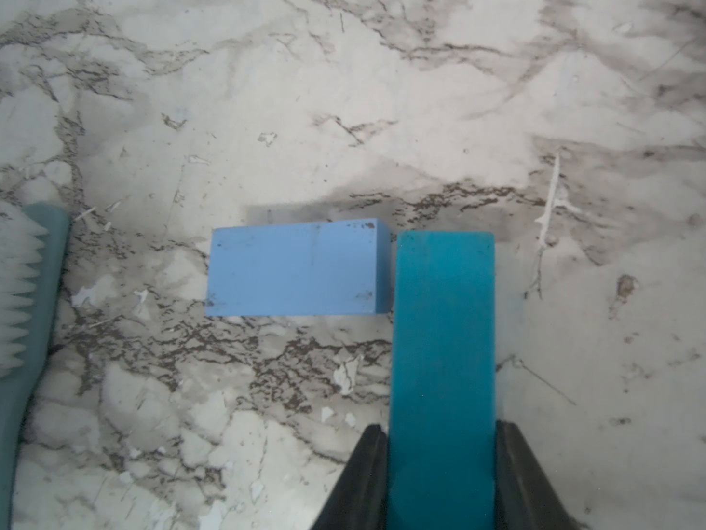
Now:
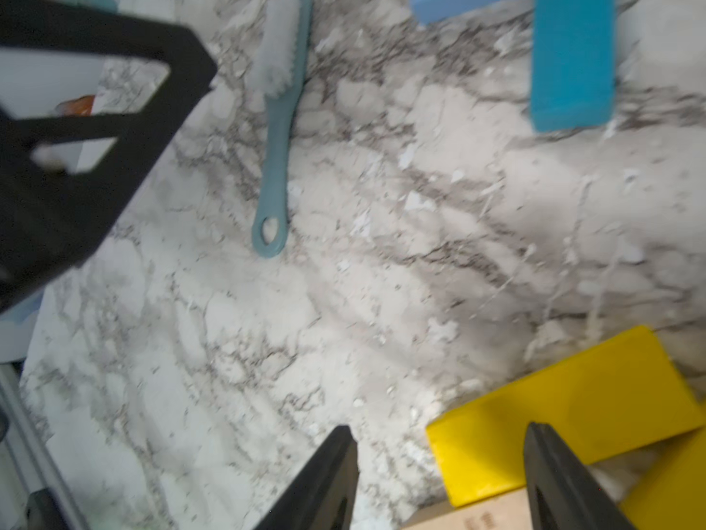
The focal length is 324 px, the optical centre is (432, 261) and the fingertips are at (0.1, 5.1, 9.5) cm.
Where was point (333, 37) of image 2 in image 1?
[102, 289]
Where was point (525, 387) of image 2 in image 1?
out of view
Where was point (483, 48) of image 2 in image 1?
[319, 376]
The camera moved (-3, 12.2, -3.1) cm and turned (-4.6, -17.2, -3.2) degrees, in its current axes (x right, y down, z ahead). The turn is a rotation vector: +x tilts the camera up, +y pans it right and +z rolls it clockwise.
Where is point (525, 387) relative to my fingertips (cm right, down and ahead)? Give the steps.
Same point in image 1: out of view, so can't triangulate
Depth by eye ≈ 11.8 cm
Right of the camera ≈ 3.4 cm
Down from the camera ≈ 4.3 cm
From the fingertips = (right, down, depth) - fingertips = (3.4, 4.3, 11.8) - (0.1, 5.1, 9.5) = (3.3, -0.8, 2.3) cm
Would closing now pinch that exact spot? no
